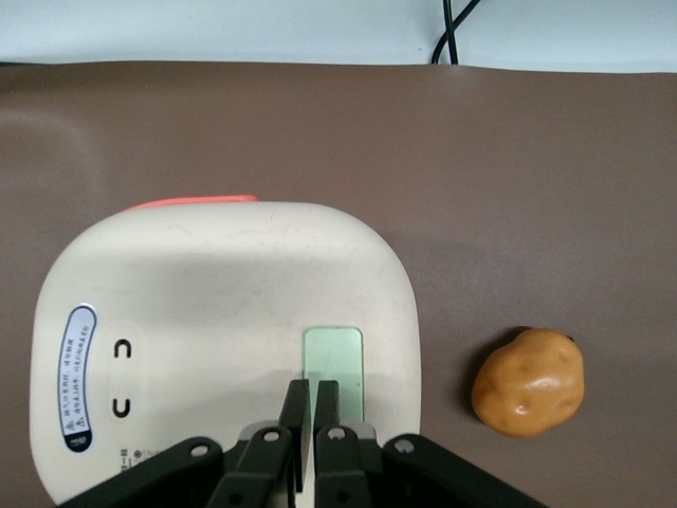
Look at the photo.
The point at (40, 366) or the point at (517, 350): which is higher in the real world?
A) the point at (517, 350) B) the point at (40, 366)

B) the point at (40, 366)

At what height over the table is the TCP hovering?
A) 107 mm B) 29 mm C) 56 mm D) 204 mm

D) 204 mm

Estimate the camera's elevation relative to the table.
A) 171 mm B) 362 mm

B) 362 mm

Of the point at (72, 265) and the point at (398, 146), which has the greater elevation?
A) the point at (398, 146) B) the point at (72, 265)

B) the point at (72, 265)

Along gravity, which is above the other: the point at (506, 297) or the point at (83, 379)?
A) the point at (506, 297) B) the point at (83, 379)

B) the point at (83, 379)

